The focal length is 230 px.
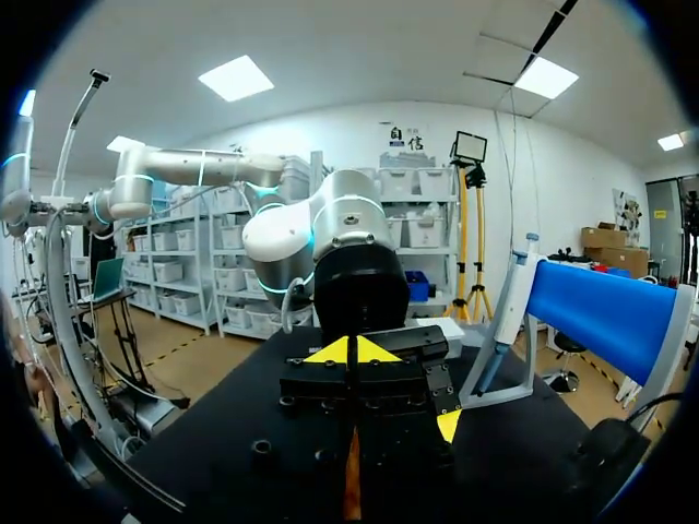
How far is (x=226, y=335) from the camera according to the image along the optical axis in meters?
2.180

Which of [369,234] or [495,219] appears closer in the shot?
[369,234]

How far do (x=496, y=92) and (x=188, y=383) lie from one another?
3955mm

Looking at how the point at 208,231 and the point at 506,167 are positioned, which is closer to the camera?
the point at 506,167

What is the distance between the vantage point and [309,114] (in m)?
2.357

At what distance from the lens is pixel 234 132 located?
2518 millimetres

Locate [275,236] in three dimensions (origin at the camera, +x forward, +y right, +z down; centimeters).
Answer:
(28.6, -10.1, -2.4)

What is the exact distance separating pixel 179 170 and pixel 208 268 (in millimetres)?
2541

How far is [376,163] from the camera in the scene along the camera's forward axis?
7.512 feet

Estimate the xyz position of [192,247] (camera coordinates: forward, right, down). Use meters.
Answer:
(2.134, -1.814, -0.085)

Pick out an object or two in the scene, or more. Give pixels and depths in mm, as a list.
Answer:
- pipette (512, 300): 231 mm

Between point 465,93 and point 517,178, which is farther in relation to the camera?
point 517,178

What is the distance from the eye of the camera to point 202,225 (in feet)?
7.940

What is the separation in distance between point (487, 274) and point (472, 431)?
91.43 inches

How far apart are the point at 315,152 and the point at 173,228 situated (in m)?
2.627

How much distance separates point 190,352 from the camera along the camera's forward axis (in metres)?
1.693

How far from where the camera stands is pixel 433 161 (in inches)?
86.49

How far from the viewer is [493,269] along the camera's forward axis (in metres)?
2.182
